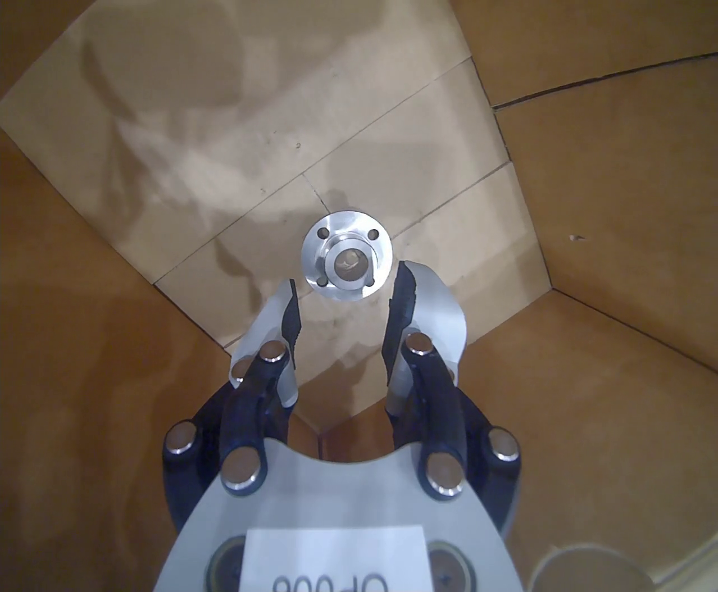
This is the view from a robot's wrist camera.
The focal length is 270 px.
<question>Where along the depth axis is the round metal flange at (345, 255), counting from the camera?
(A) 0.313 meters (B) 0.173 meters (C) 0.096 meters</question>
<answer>(B)</answer>
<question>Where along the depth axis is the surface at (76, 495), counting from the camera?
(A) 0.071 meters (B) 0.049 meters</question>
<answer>(A)</answer>
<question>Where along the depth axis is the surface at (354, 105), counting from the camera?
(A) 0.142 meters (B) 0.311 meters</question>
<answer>(A)</answer>
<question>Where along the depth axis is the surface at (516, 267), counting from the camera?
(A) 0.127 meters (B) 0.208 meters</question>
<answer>(B)</answer>
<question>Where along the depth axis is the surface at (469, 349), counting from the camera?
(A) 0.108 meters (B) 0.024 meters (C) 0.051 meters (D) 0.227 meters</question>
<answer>(D)</answer>
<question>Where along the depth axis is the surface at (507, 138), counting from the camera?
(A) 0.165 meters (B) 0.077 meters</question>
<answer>(A)</answer>
